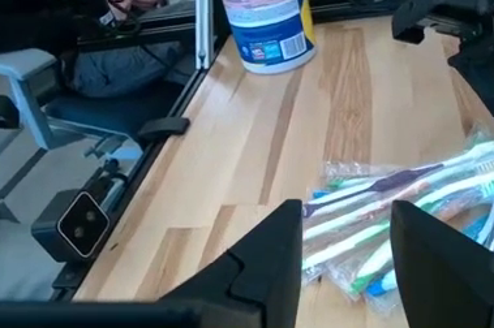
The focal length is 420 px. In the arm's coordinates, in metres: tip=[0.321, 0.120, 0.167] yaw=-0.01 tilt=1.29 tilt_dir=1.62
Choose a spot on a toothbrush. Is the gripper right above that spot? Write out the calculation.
Toothbrush: at (365, 234)
Going straight down, the gripper lands: below the picture
Gap right in the picture ≈ 0.002 m
Gap up in the picture ≈ 0.128 m
Picture right, in the arm's axes = (cos(yaw), sin(yaw)) = (cos(-0.01), sin(-0.01)) = (1.000, -0.010)
Picture up, in the arm's axes = (-sin(yaw), cos(yaw)) = (0.010, 1.000)
Move = gap right × picture right + gap up × picture up = 0.002 × (1.000, -0.010) + 0.128 × (0.010, 1.000) = (0.003, 0.128) m
Goal = tip + move = (0.321, 0.120) + (0.003, 0.128) = (0.324, 0.248) m
Length of the move = √(0.003² + 0.128²) = 0.128 m
Lined up (within 0.02 m)? 0.128 ≥ 0.02, so no
